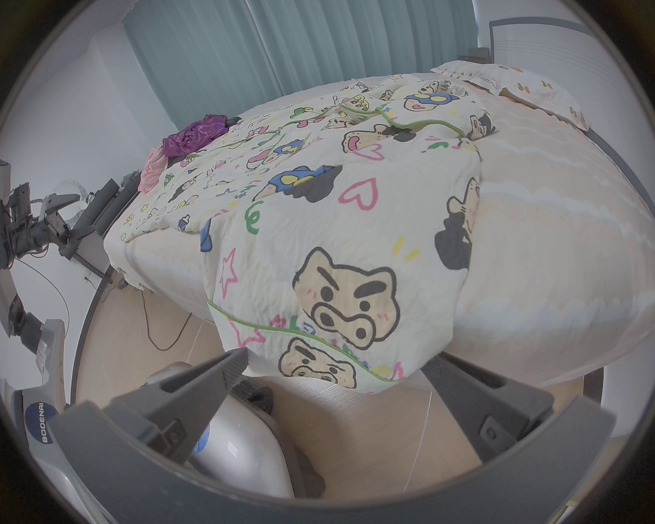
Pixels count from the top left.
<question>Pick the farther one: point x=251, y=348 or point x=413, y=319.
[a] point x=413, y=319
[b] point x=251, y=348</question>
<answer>[b] point x=251, y=348</answer>
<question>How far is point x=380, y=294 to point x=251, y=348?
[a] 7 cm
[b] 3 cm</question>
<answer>[a] 7 cm</answer>
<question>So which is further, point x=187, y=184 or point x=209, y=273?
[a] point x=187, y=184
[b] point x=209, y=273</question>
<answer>[a] point x=187, y=184</answer>
